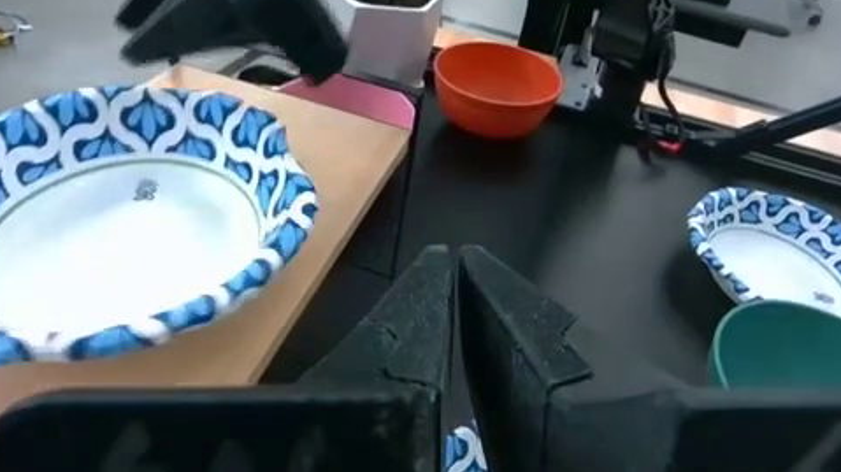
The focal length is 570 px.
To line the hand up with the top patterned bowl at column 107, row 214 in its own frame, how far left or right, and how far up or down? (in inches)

left by 6.7 in, then down by 2.8 in

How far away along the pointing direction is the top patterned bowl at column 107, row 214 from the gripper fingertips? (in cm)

18.2 cm

